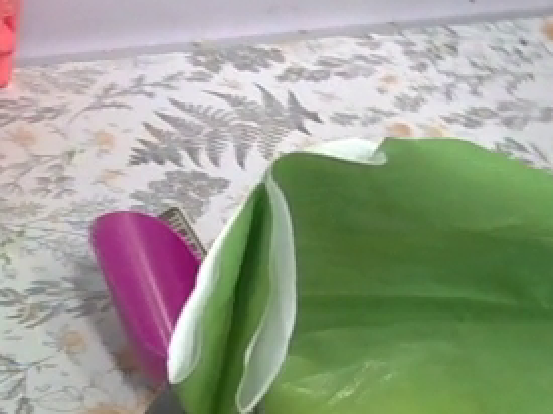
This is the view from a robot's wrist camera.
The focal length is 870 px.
Q: Is the spot at pixel <318, 99> farther from the camera than the spot at pixel <139, 208>, or is it the other way around? Tell me briefly.
A: Looks like the spot at pixel <318, 99>.
Q: I want to know how far the spot at pixel <105, 17> is from the camera. Answer in a sentence.
A: It's roughly 731 millimetres from the lens.
Q: Of the two, the spot at pixel <413, 37> and the spot at pixel <244, 175>, which one is farther back? Tell me briefly.
A: The spot at pixel <413, 37>, I'd say.
